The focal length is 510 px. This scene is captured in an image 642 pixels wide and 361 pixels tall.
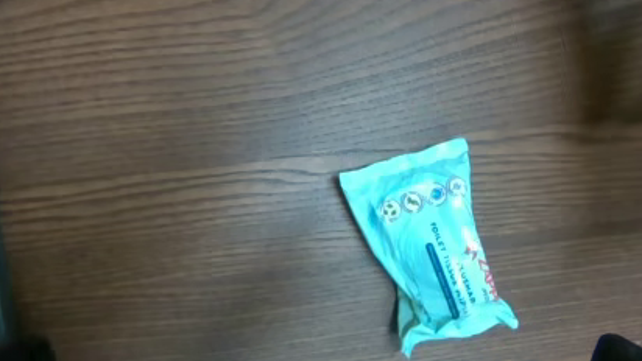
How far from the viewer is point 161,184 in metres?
0.324

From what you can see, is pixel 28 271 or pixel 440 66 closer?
pixel 28 271

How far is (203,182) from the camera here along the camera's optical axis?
1.075 feet

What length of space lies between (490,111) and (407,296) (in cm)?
14.1

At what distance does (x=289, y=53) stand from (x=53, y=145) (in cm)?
16.2

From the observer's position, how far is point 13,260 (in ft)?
1.022

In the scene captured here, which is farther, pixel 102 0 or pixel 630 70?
pixel 630 70

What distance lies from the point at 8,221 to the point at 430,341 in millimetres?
285

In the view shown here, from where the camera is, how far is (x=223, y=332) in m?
0.327

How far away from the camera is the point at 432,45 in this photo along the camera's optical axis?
0.351 meters

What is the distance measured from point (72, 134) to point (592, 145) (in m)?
0.356

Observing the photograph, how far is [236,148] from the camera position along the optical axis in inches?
13.03

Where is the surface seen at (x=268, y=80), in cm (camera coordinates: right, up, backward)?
(-3.5, 6.6, -33.5)

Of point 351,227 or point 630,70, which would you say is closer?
point 351,227

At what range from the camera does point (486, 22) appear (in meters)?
0.356

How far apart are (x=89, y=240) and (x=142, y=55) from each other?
4.86 inches

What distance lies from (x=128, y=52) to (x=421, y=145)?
7.98 inches

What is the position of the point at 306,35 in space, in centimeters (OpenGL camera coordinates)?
(-1.0, 9.8, -34.0)

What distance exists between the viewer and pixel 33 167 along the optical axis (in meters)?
0.315

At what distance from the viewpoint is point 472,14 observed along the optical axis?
1.166 ft

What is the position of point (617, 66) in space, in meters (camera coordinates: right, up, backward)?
(0.216, 0.083, -0.368)
